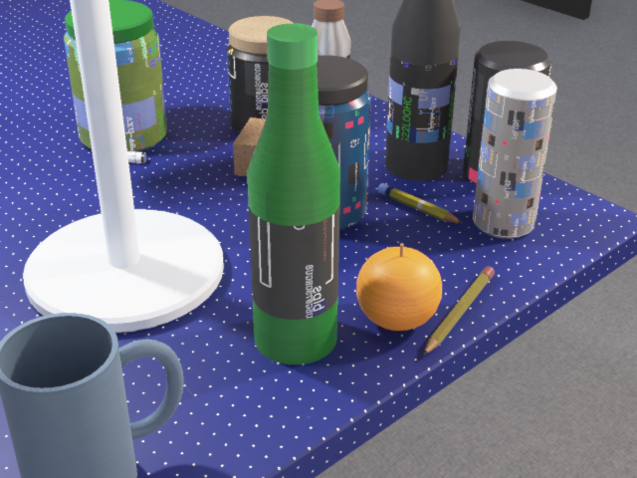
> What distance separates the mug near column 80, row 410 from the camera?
approximately 48.9 cm
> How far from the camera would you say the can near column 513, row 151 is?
approximately 73.3 cm
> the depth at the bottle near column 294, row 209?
approximately 57.7 cm
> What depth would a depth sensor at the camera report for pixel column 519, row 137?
approximately 72.5 cm
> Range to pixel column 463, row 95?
approximately 264.6 cm
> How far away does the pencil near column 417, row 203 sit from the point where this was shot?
approximately 81.4 cm
